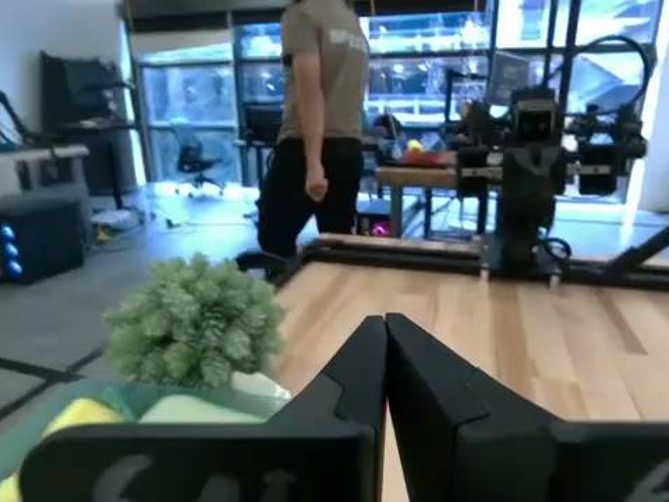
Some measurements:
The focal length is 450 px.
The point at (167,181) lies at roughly 540.9 centimetres from the camera.
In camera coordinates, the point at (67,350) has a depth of 223.9 centimetres.
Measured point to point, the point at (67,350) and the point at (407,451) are 257.9 centimetres apart.
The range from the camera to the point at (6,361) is 215.2 centimetres.
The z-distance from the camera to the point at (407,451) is 8.3 centimetres.
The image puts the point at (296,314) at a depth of 62.4 centimetres.
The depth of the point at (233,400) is 32.6 centimetres.
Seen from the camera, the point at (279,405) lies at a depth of 32.5 centimetres.
